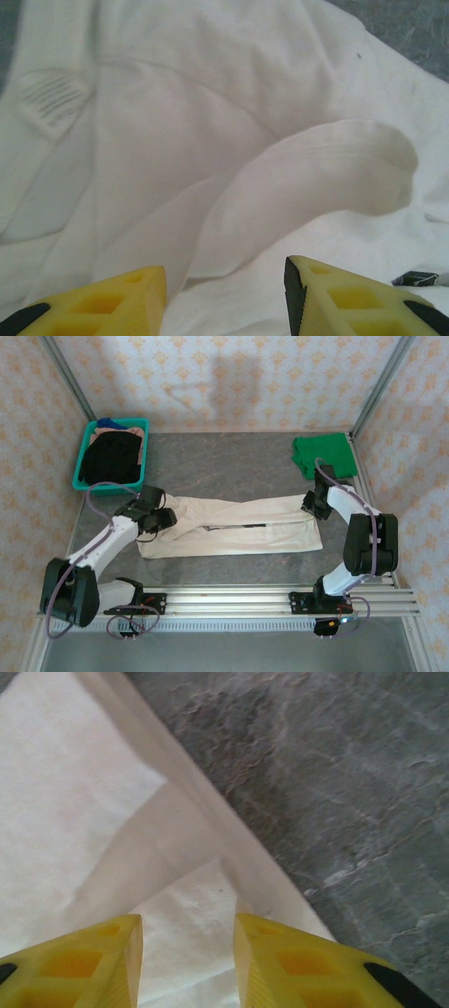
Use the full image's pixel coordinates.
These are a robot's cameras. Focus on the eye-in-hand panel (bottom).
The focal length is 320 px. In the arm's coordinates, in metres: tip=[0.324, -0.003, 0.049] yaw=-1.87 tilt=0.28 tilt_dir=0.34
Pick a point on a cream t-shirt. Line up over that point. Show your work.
Cream t-shirt: pixel (18, 793)
Spot straight below the gripper: (197, 897)
Error right in the picture ≈ -0.064 m
Error up in the picture ≈ 0.034 m
Picture right, in the arm's axes = (cos(yaw), sin(yaw)) = (cos(-1.87), sin(-1.87)) = (-0.295, -0.956)
Picture up, in the arm's axes = (-sin(yaw), cos(yaw)) = (0.956, -0.295)
Move = error right × picture right + error up × picture up = -0.064 × (-0.295, -0.956) + 0.034 × (0.956, -0.295) = (0.051, 0.051) m
Goal = tip + move = (0.324, -0.003) + (0.051, 0.051) = (0.375, 0.048) m
Length of the move = √(0.051² + 0.051²) = 0.072 m
Lined up before moving (within 0.02 m)? 0.072 ≥ 0.02, so no
